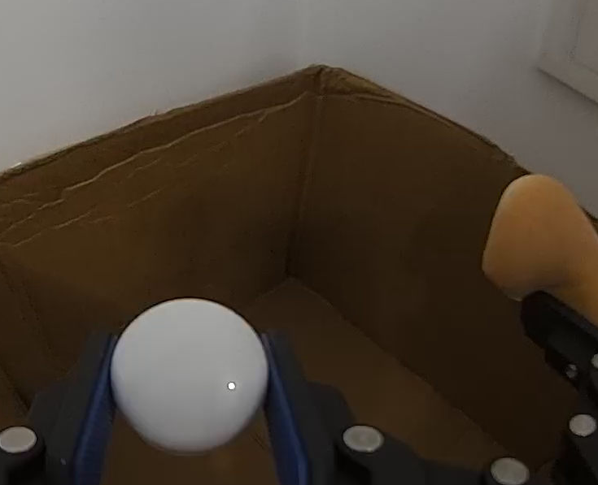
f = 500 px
Input: Quick one: the spot at (x=437, y=415) or the white ball at (x=190, y=376), which is farther out from the camera?
Output: spot at (x=437, y=415)
Input: How far off is the spot at (x=512, y=125) from whoever took this picture? (in centimeters)
Output: 25.7
Input: camera to the open brown cardboard box at (x=145, y=174) longer than camera to the spot at (x=416, y=341)? Write 1 for yes and 0 for no.
Output: 0
Input: Determine the distance from the open brown cardboard box at (x=145, y=174) to the white ball at (x=190, y=376). (in centimeters)
Output: 20.2
Input: camera-to-spot at (x=277, y=54) minus camera-to-spot at (x=24, y=34)? (in centimeters)
Output: 13.5
Input: What is the depth value of the spot at (x=184, y=383)? (in centimeters)
Output: 9.5
